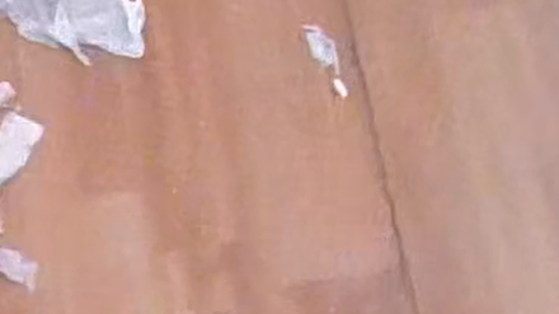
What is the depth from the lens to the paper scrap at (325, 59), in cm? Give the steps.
Opposite edges: (314, 25), (342, 98)
Actual span across the view ≈ 5.4 cm
Apparent span = √((342 − 314)² + (98 − 25)²) = 78 px
Focal length ≈ 990 px
Distance from the camera = focal length × actual span ÷ apparent span = 990 × 5.4 ÷ 78 = 68.5 cm
